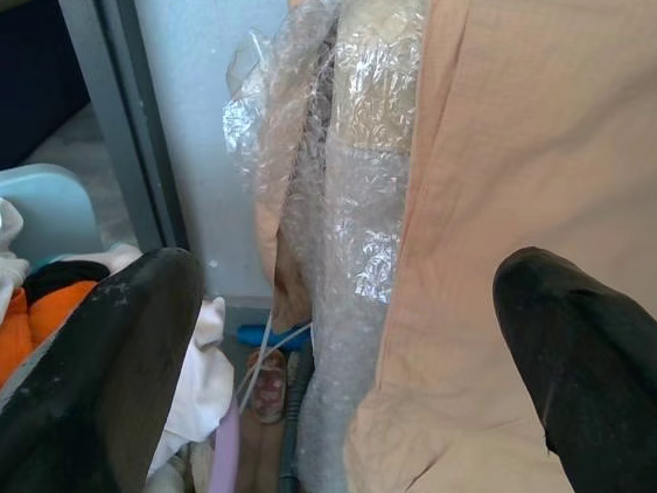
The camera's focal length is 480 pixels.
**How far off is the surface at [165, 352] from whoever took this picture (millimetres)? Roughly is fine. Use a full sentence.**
Relative to the camera, the surface at [165, 352] sits at a depth of 81mm.

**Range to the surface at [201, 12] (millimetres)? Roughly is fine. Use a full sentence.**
Along the camera's viewing axis, the surface at [201, 12] is 682mm out.

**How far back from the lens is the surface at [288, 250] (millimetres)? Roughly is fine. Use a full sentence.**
The image puts the surface at [288, 250] at a depth of 274mm.

